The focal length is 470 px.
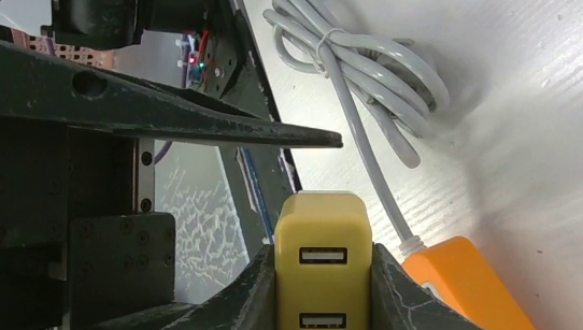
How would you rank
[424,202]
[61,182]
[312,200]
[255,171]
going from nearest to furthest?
[312,200] → [61,182] → [424,202] → [255,171]

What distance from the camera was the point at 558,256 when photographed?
0.620 ft

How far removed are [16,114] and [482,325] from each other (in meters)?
0.18

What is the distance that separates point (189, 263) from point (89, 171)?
0.47 metres

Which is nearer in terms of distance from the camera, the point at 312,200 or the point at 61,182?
the point at 312,200

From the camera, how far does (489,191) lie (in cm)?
21.9

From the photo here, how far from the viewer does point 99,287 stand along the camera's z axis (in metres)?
0.17

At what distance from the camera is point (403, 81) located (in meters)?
0.22

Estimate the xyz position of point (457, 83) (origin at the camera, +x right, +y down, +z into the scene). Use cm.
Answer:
(8.5, -4.1, 23.3)

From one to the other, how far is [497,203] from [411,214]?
5.9 cm

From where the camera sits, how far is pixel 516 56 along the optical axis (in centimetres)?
20.4

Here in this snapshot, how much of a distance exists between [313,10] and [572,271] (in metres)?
0.20

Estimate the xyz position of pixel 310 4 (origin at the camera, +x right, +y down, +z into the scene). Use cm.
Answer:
(1.3, -9.8, 29.4)

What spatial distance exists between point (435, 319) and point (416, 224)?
7.39 inches

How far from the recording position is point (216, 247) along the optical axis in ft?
1.77

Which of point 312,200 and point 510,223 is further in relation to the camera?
point 510,223

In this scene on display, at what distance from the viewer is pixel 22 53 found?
0.441 ft

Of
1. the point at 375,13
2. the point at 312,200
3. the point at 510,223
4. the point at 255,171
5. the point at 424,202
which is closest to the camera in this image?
the point at 312,200

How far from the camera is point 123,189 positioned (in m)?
0.20

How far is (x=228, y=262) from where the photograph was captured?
0.51 metres

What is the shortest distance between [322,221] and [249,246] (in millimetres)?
350

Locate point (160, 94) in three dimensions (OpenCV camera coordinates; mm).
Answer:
(-40, -22, 149)

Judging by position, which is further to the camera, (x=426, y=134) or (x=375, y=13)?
(x=375, y=13)
